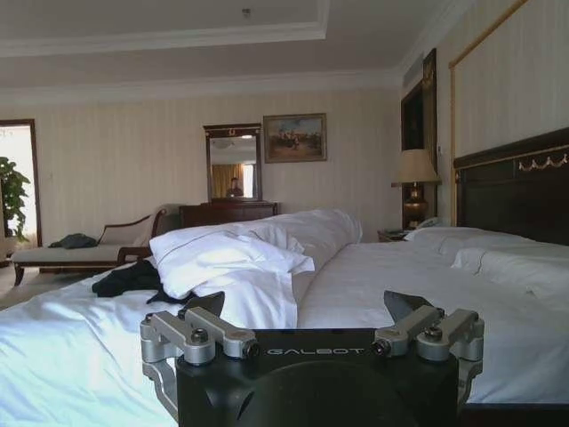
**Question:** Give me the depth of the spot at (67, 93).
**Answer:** 456.0 cm

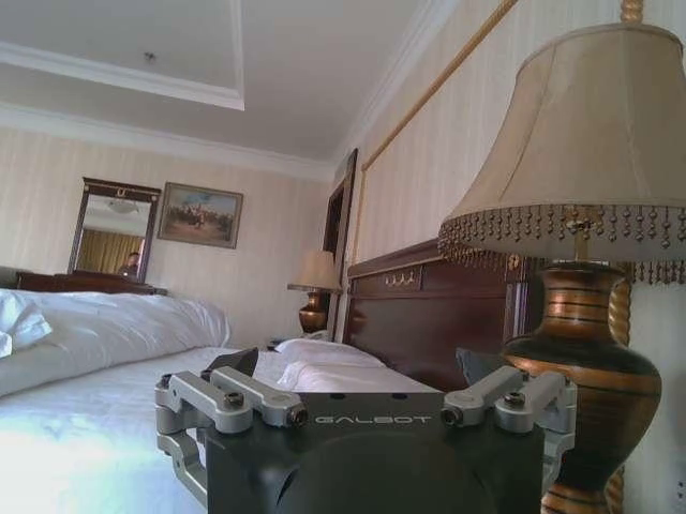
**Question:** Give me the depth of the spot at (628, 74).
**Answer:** 50.9 cm

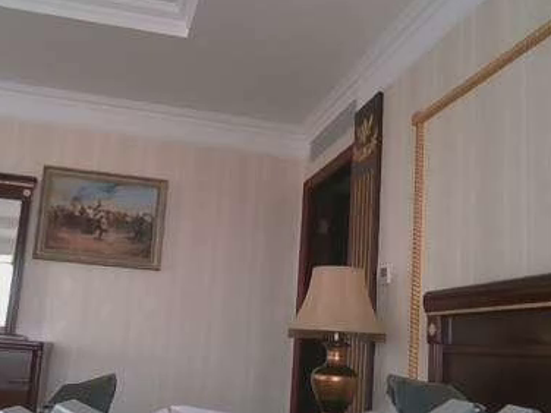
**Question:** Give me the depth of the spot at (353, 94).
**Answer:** 333.9 cm

